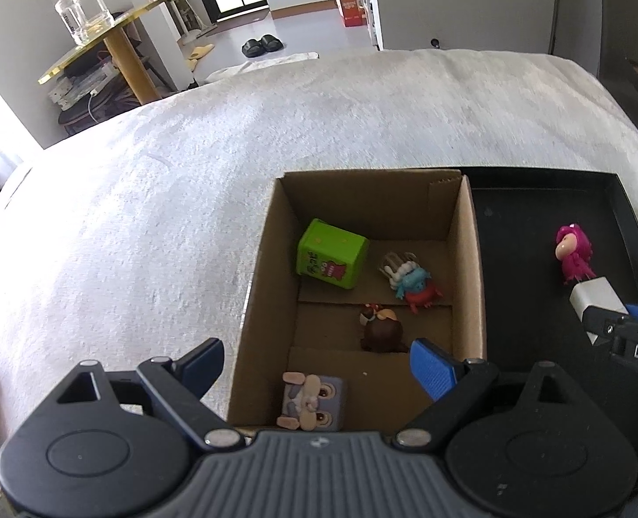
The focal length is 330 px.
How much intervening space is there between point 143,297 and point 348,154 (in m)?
0.315

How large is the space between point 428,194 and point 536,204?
6.43 inches

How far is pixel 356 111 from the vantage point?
1.537 ft

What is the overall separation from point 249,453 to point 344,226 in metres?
0.259

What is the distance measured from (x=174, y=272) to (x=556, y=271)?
417mm

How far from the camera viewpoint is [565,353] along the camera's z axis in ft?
0.738

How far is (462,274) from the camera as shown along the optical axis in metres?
0.234

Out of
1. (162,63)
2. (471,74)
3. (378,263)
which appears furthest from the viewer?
(162,63)

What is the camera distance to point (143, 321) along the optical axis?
1.097ft

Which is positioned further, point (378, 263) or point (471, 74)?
point (471, 74)

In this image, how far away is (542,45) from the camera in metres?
1.096

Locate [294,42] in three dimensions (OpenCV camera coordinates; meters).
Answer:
(-0.150, -1.352, 1.717)

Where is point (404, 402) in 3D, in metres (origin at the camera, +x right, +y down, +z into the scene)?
(0.068, 0.114, 0.236)

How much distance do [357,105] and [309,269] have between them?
331 mm

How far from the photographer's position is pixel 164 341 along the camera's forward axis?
0.316 metres

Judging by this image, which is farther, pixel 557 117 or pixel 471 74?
pixel 471 74

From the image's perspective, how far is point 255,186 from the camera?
1.337 feet

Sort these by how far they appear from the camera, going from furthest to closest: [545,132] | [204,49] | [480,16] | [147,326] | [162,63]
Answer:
[204,49]
[162,63]
[480,16]
[545,132]
[147,326]

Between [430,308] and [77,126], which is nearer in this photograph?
[430,308]

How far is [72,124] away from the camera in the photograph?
1.103 metres

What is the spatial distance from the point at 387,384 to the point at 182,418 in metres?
0.211

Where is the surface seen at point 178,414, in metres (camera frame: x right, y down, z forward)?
(-0.033, 0.037, 0.066)

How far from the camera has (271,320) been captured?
24.2 centimetres
